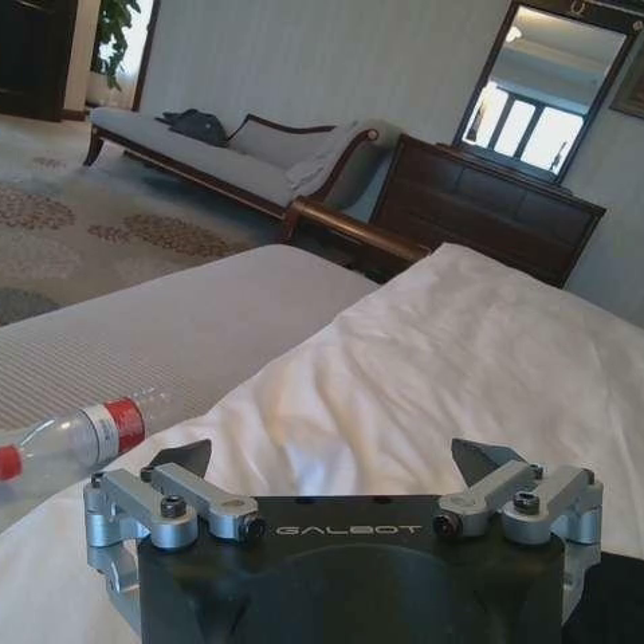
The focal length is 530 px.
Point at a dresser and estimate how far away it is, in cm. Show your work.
Position in the image: (443, 195)
Opposite edges: (387, 178), (581, 250)
Span in the image = sqrt((581 - 387)**2 + (250 - 178)**2) = 207 px
Physical span ~ 108.1 cm
Depth = focal length * physical span / span in the image = 530 * 108.1 / 207 = 276.8 cm
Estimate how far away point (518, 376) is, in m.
0.784
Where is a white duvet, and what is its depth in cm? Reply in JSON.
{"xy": [470, 349], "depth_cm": 82.3}
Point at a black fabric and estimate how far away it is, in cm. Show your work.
Position in the image: (192, 124)
Opposite edges: (164, 113), (225, 134)
Span in the image = sqrt((225 - 164)**2 + (134 - 113)**2) = 65 px
Physical span ~ 44.7 cm
Depth = focal length * physical span / span in the image = 530 * 44.7 / 65 = 364.5 cm
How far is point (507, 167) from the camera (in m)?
3.065
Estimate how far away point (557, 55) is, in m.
2.853
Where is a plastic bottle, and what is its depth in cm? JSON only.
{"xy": [65, 448], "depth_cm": 54.7}
